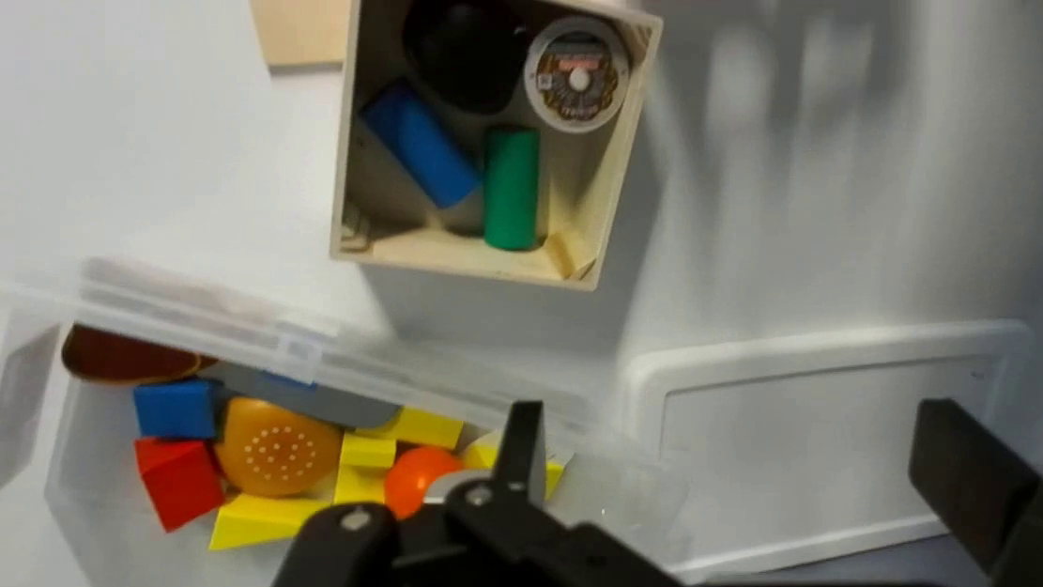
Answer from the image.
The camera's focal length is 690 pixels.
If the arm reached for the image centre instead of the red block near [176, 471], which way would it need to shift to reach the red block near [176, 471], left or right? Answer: left
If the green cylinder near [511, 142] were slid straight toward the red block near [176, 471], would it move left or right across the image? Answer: left
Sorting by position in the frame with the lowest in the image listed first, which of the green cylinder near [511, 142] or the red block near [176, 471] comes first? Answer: the red block
